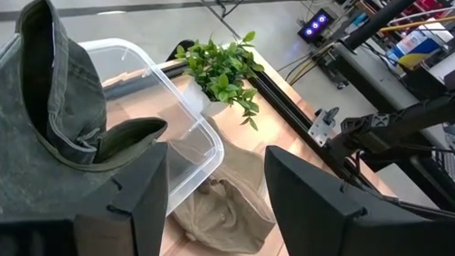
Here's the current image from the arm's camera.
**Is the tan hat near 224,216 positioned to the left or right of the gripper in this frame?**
Right

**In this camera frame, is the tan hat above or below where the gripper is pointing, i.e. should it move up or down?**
Down

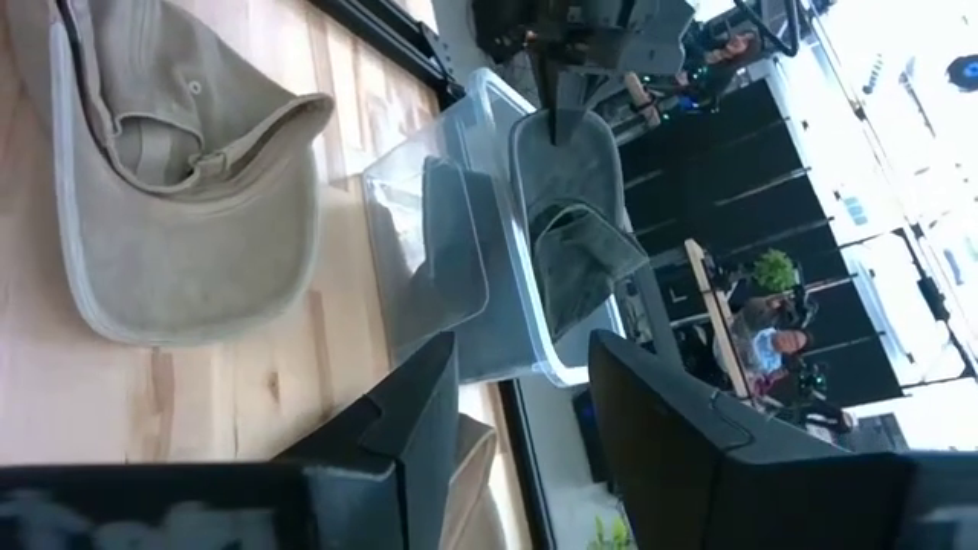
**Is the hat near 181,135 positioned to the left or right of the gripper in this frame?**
Left

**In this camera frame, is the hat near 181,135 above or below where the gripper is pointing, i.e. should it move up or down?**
Up

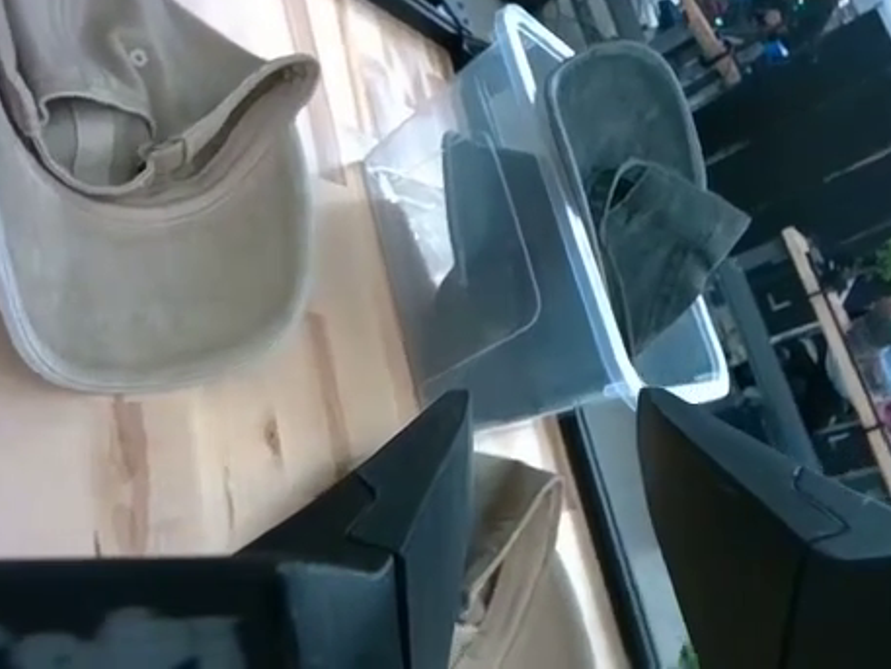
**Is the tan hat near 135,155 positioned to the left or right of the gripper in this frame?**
Left

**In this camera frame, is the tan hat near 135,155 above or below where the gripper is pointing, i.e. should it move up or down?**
Up

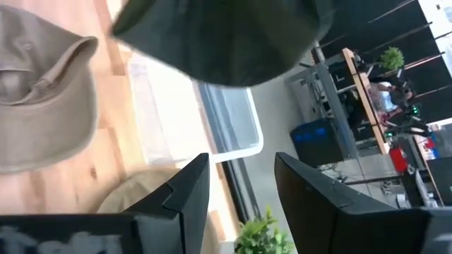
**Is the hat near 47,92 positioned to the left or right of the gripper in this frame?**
Left

